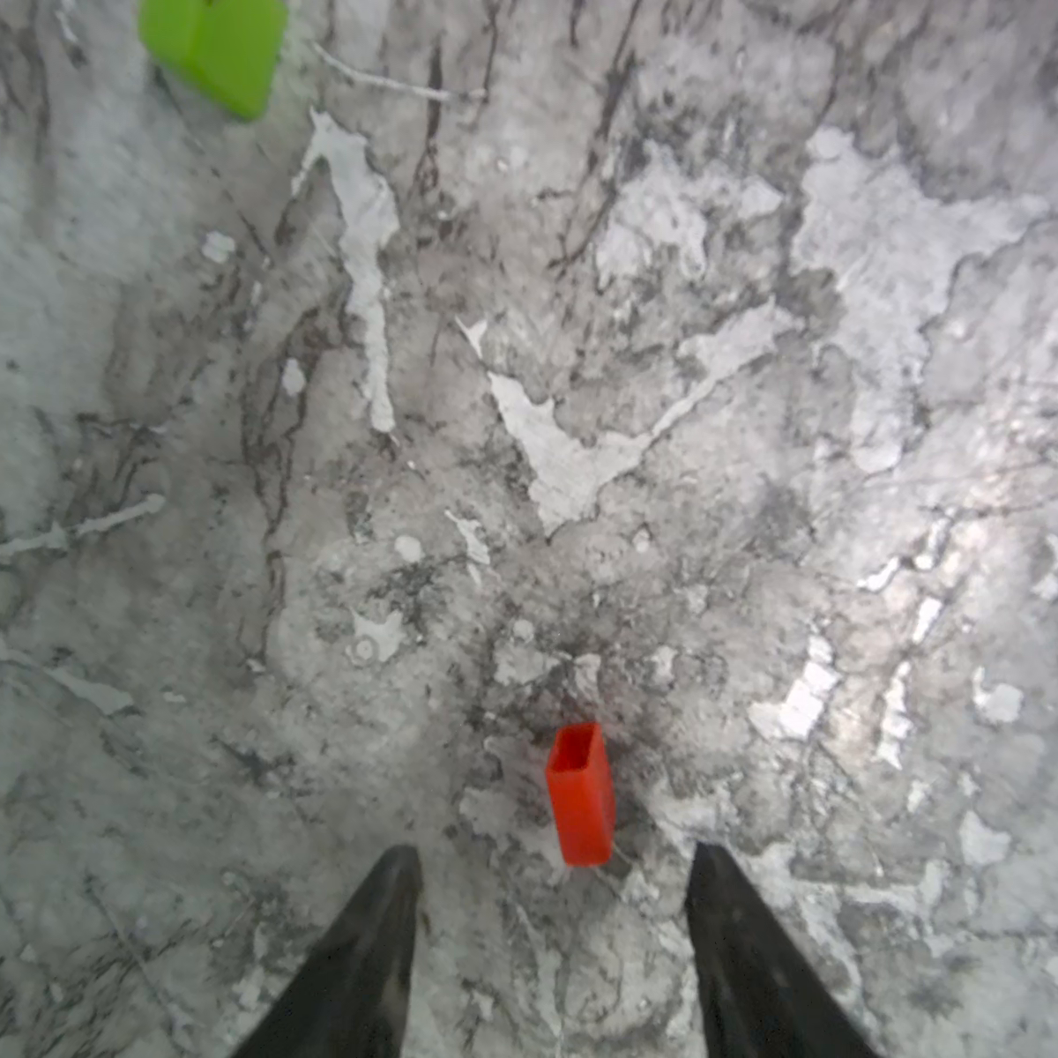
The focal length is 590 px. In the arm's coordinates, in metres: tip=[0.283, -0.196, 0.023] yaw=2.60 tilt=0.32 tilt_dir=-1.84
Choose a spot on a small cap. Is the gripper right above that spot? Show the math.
Small cap: pixel (580, 780)
Spot straight below the gripper: (551, 809)
Offset right in the image: about 0.006 m
Offset up in the image: about 0.015 m
Image right, in the arm's axes = (cos(yaw), sin(yaw)) = (cos(2.60), sin(2.60)) = (-0.857, 0.516)
Image up, in the arm's axes = (-sin(yaw), cos(yaw)) = (-0.516, -0.857)
Move = offset right * image right + offset up * image up = 0.006 * (-0.857, 0.516) + 0.015 * (-0.516, -0.857) = (-0.013, -0.010) m
New position = tip + move = (0.283, -0.196) + (-0.013, -0.010) = (0.270, -0.206) m
Length of the move = sqrt((-0.013)^2 + (-0.010)^2) = 0.016 m
Lined up (within 0.02 m)? 0.016 < 0.02, so yes
